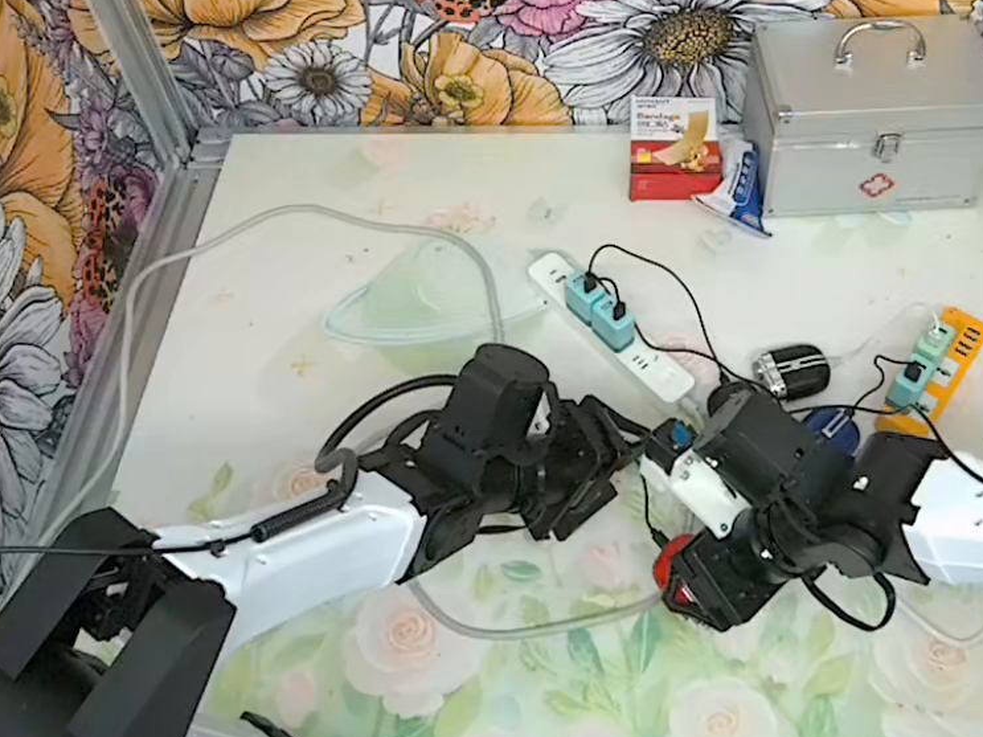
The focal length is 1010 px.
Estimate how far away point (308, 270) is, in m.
1.118
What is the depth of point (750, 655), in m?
0.849
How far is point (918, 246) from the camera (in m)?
1.140
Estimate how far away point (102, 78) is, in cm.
111.4
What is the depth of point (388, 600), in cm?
87.4
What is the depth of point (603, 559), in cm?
90.1
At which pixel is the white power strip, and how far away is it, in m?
(553, 273), 1.081 m
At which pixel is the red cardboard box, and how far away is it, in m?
(676, 154), 1.166 m
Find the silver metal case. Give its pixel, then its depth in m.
(843, 117), 1.081 m
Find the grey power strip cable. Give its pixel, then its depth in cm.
(287, 213), 116.4 cm
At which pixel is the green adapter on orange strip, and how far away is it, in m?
(908, 384), 0.932 m
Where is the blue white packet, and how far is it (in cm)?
(740, 197), 112.6 cm
